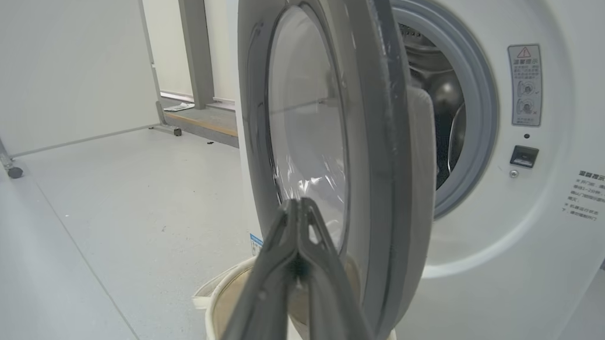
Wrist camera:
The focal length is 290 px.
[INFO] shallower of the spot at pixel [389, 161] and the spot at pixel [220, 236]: The spot at pixel [389, 161].
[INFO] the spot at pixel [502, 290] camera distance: 34.5 centimeters.
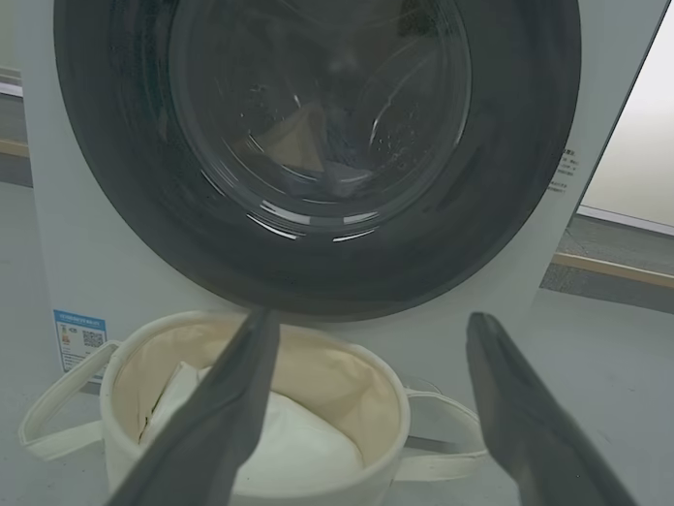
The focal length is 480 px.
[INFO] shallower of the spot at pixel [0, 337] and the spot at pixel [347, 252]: The spot at pixel [347, 252].
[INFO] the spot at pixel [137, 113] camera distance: 48.9 centimeters.
